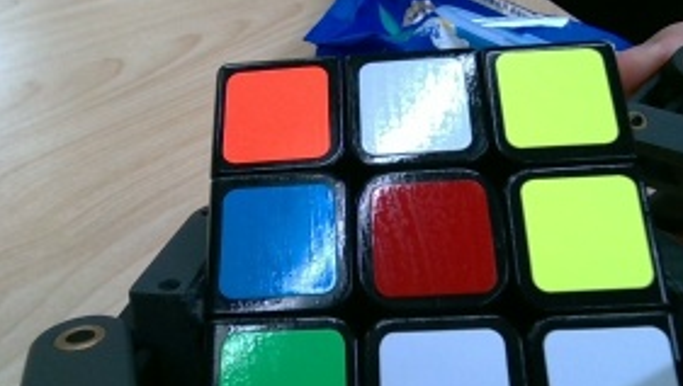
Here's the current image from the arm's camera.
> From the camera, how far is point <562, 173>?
Somewhere near 73 mm.
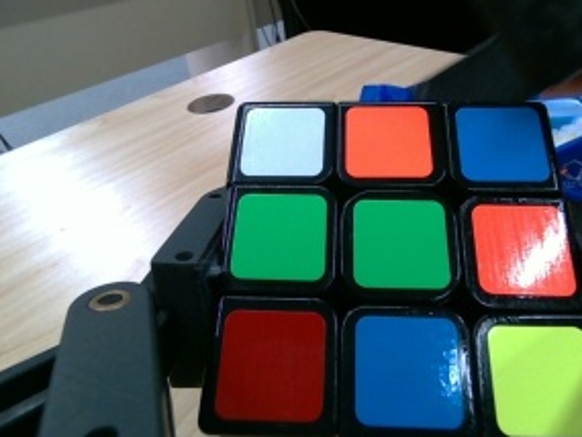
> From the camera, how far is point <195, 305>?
Somewhere near 77 mm.
